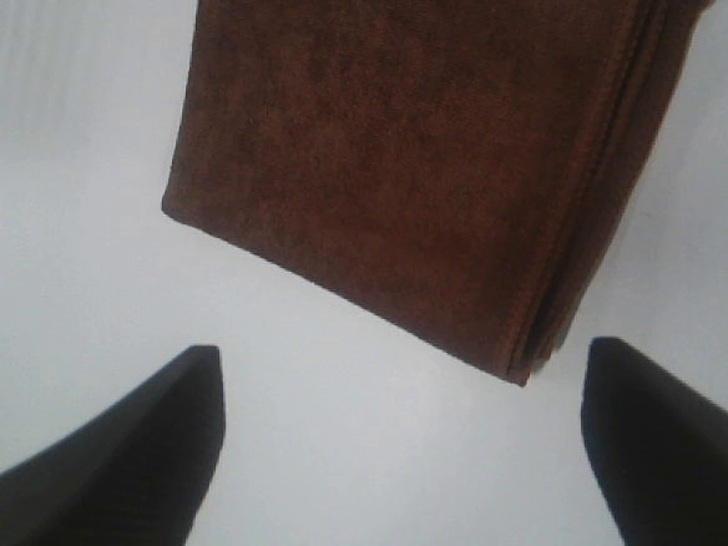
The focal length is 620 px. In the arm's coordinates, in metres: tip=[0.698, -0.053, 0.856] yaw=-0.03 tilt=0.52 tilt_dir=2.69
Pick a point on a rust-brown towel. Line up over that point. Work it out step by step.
Rust-brown towel: pixel (419, 127)
Going straight down, the gripper lands at: (530, 278)
Error right in the image ≈ -0.044 m
Error up in the image ≈ 0.050 m
Image right, in the arm's axes = (cos(yaw), sin(yaw)) = (cos(-0.03), sin(-0.03)) = (1.000, -0.030)
Image up, in the arm's axes = (-sin(yaw), cos(yaw)) = (0.030, 1.000)
Move = error right × image right + error up × image up = -0.044 × (1.000, -0.030) + 0.050 × (0.030, 1.000) = (-0.042, 0.051) m
New position = tip + move = (0.698, -0.053) + (-0.042, 0.051) = (0.656, -0.002) m
Distance to move = √((-0.042)² + 0.051²) = 0.066 m
Lined up before the move (within 0.02 m)? 0.066 ≥ 0.02, so no
